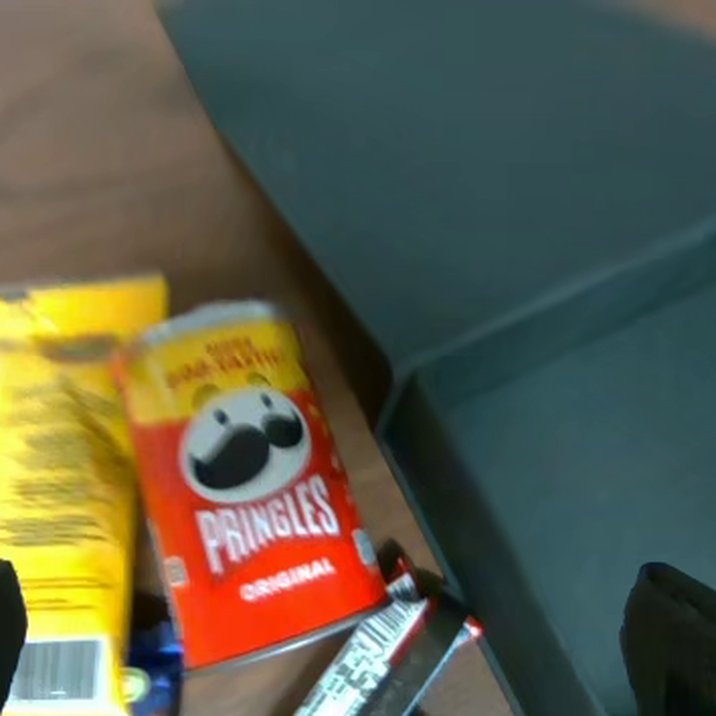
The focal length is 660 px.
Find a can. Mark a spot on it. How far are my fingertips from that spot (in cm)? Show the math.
Where the fingertips would meet: pixel (311, 597), depth ≈ 9.5 cm
Can: pixel (270, 575), depth ≈ 18.3 cm
Forward = object depth − fingertip depth = 18.3 − 9.5 = 8.8 cm
Right of the fingertips ≈ -1.3 cm
Down from the fingertips ≈ 2.5 cm
Straight-line distance = √(forward² + right² + down²) = √(8.8² + (-1.3)² + 2.5²) = 9.2 cm
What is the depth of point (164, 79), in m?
0.316
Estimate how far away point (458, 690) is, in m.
0.236
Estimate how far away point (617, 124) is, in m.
0.249
